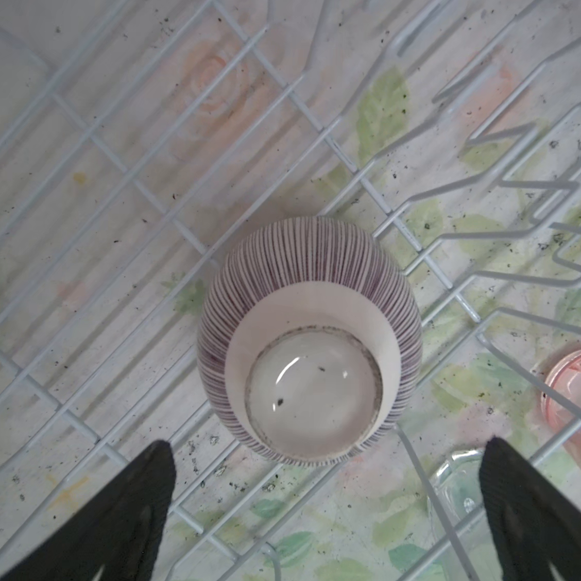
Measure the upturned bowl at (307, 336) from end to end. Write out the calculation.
Actual size ≈ 9.4 cm
Opposite edges: (201, 323), (420, 359)
Apparent size = √((420 - 201)² + (359 - 323)²) = 222 px
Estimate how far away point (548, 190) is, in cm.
20.5
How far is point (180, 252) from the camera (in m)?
0.20
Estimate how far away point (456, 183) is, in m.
0.20
